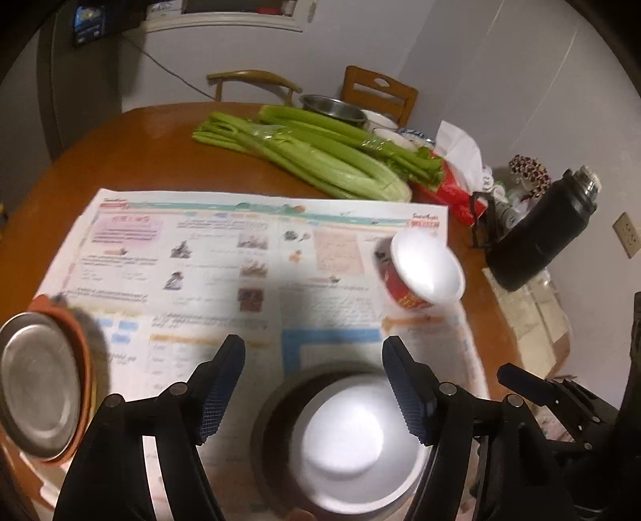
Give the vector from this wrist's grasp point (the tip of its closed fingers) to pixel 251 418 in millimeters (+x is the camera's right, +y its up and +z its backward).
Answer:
(-53, -83, -44)

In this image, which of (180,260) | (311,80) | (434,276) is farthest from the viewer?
(311,80)

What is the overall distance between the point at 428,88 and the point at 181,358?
139.4 centimetres

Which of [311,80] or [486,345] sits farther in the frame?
[311,80]

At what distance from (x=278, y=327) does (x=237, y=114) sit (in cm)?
52.4

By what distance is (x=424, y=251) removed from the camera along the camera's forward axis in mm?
287

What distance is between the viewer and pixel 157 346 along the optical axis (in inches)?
7.17

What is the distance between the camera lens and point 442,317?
0.294 metres

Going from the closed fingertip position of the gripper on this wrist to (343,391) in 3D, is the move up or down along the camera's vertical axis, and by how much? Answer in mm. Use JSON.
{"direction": "down", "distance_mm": 50}

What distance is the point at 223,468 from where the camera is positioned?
0.143m

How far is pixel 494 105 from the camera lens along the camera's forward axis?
596 mm

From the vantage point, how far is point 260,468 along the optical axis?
123 millimetres

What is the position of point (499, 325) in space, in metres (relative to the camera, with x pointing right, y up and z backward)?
(0.307, -0.085, -0.325)

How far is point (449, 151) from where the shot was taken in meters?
0.407

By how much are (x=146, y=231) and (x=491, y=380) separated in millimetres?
494

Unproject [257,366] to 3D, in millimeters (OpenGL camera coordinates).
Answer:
(-51, -80, -202)

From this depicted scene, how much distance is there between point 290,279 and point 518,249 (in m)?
0.402

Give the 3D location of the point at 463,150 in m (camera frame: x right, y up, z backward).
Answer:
(0.304, 0.256, -0.399)

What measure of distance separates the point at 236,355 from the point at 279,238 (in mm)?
201

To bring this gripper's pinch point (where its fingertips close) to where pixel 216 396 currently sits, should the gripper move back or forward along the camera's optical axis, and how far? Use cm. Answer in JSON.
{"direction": "back", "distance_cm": 5.1}

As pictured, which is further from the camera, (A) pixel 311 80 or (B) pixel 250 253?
(A) pixel 311 80

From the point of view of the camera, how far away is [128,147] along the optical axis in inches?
12.73

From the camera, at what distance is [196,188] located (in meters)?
0.304

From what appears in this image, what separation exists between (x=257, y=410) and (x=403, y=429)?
12.7 cm

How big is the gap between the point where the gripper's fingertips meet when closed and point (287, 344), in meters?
0.099

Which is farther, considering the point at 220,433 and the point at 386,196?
the point at 386,196

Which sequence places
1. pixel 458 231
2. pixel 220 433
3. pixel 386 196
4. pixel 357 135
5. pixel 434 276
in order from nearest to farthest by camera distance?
pixel 220 433 → pixel 434 276 → pixel 386 196 → pixel 357 135 → pixel 458 231
